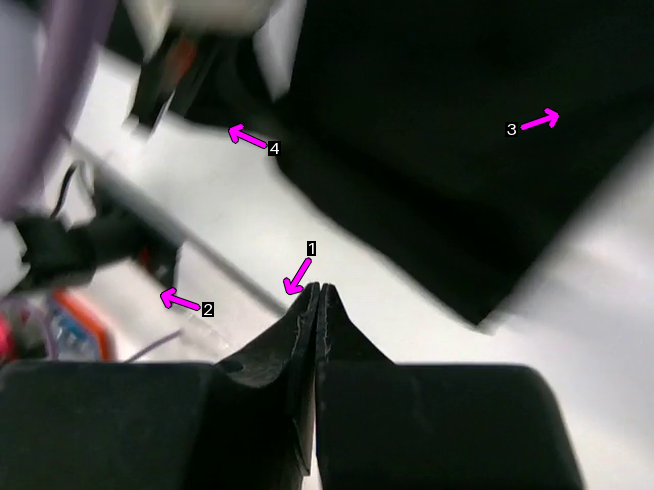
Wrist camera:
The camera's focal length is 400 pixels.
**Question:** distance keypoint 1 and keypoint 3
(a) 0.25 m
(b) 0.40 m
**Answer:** a

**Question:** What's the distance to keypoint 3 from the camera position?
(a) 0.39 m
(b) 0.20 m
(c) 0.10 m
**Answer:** b

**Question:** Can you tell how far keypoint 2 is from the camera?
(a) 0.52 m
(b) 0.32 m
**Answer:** a

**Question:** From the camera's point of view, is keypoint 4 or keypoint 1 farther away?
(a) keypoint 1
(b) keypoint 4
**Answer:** a

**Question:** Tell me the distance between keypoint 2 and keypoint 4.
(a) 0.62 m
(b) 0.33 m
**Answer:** b

